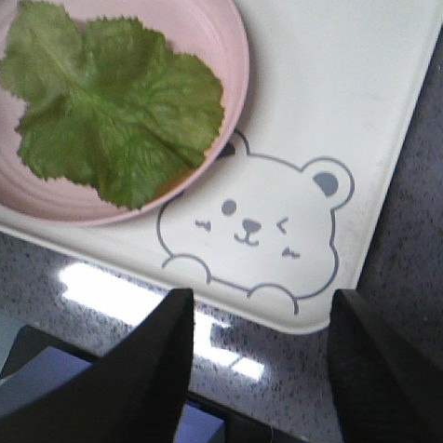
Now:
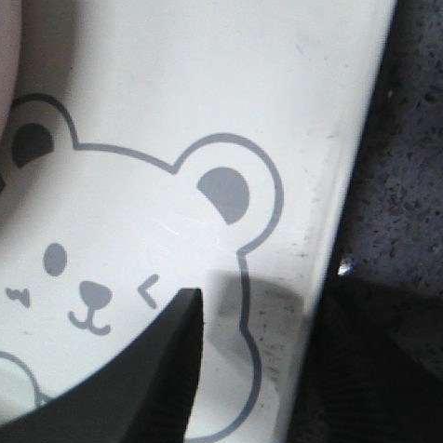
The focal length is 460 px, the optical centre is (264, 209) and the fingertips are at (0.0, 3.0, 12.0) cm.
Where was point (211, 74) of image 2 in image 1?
[323, 130]
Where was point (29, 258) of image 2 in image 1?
[212, 206]
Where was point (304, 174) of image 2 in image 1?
[365, 179]
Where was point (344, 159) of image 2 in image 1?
[387, 173]
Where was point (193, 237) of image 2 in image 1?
[308, 202]
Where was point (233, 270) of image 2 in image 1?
[327, 217]
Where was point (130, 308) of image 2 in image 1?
[271, 233]
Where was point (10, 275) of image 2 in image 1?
[199, 214]
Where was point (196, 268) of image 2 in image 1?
[308, 215]
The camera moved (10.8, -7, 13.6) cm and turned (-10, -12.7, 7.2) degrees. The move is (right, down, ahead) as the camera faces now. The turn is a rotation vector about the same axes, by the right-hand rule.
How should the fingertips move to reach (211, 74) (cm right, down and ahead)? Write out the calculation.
Match in image 1: (323, 130)
Lens distortion: small
Corrected for the turn = (323, 130) rotated by (10, 12.7, -7.2) degrees = (420, 22)
Parallax in x = 420 − 211 = 209 px
Pixels from centre = 420 − 264 = 156 px
Depth = (focal length × move right − pixels from centre × move ahead) ÷ parallax = (460 × 10.8 − 156 × 13.6) ÷ 209 = (4968 − 2121.6) ÷ 209 = 2846.4 ÷ 209 = 13.6 cm
Right of the camera = (x − centre x) × depth ÷ focal length = (211 − 264) × 13.6 ÷ 460 = -1.6 cm
Down from the camera = (y − centre y) × depth ÷ focal length = (74 − 209) × 13.6 ÷ 460 = -4.0 cm
Offset = (right, down, depth) − fingertips = (-1.6, -4.0, 13.6) − (0.0, 3.0, 12.0) = (-1.6, -7.0, 1.6) cm
Between the fingers? no
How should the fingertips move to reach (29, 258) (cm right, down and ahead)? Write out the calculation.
Match in image 1: (212, 206)
Lens distortion: small
Corrected for the turn = (212, 206) rotated by (10, 12.7, -7.2) degrees = (309, 125)
Parallax in x = 309 − 29 = 280 px
Pixels from centre = 309 − 264 = 45 px
Depth = (focal length × move right − pixels from centre × move ahead) ÷ parallax = (460 × 10.8 − 45 × 13.6) ÷ 280 = (4968 − 612) ÷ 280 = 4356 ÷ 280 = 15.6 cm
Right of the camera = (x − centre x) × depth ÷ focal length = (29 − 264) × 15.6 ÷ 460 = -8.0 cm
Down from the camera = (y − centre y) × depth ÷ focal length = (258 − 209) × 15.6 ÷ 460 = 1.7 cm
Offset = (right, down, depth) − fingertips = (-8.0, 1.7, 15.6) − (0.0, 3.0, 12.0) = (-8.0, -1.3, 3.6) cm
Between the fingers? no
